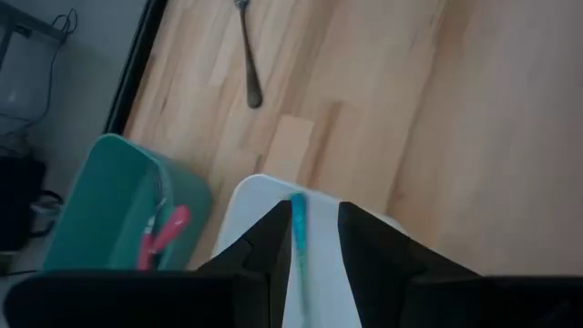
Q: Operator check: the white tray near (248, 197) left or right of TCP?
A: From what I can see, left.
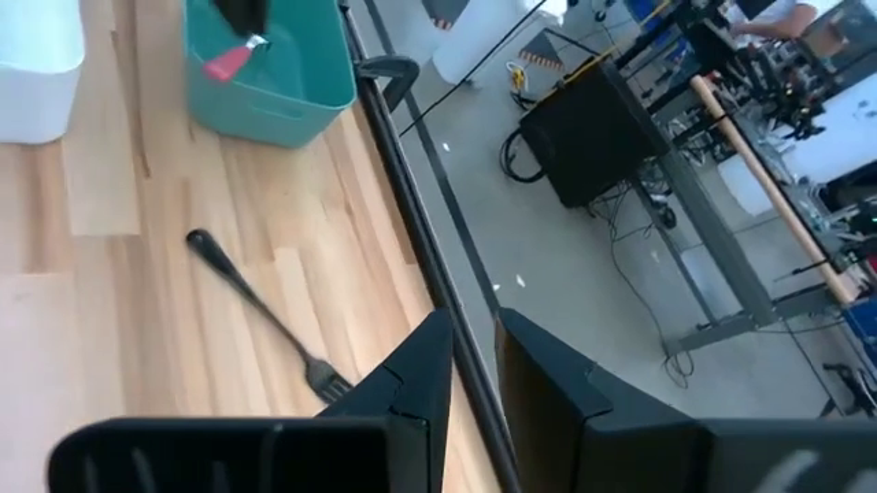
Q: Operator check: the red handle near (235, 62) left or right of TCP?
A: From what I can see, left.
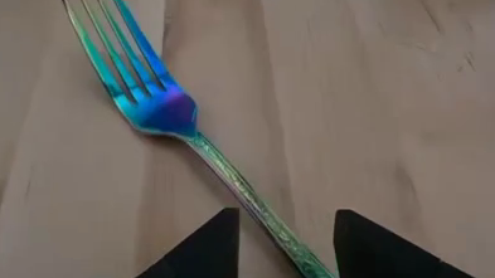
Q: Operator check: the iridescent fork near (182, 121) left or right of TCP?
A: From what I can see, left.
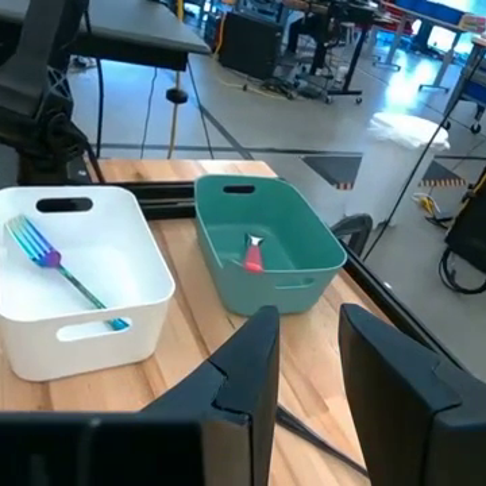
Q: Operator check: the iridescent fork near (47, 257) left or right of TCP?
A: From what I can see, left.
